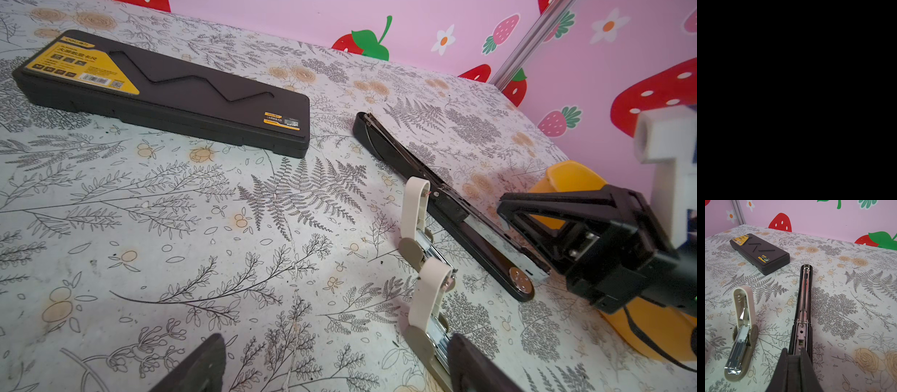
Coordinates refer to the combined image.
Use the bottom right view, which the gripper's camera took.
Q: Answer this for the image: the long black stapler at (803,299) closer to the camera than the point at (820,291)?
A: Yes
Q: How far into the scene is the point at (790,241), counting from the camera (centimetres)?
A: Approx. 41.1 centimetres
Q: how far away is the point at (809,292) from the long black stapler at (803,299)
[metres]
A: Approx. 0.023 metres
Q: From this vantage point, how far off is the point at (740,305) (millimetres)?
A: Approx. 147 millimetres
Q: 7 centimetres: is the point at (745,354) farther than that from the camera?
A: Yes
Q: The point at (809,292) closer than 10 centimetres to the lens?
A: No
